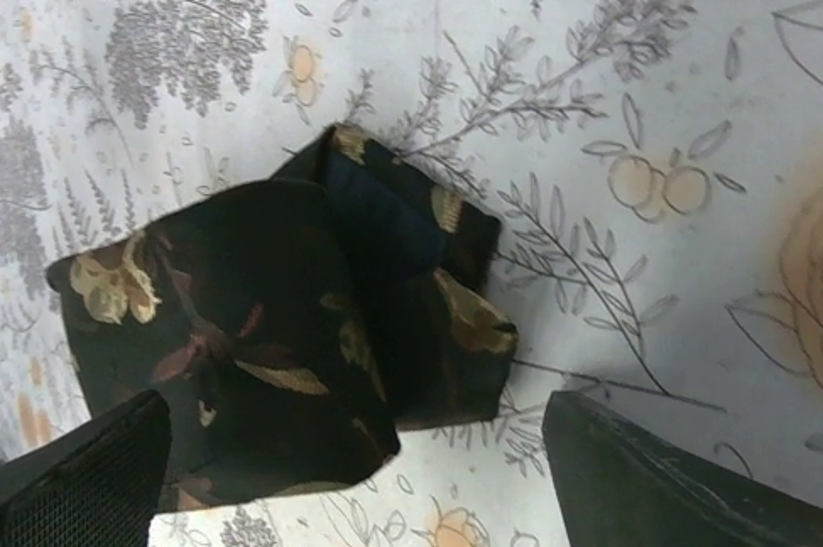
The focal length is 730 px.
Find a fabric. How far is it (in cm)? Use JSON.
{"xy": [225, 311], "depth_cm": 14.8}
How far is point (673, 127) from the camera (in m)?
0.125
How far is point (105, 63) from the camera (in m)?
0.302
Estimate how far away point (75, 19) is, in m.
0.318
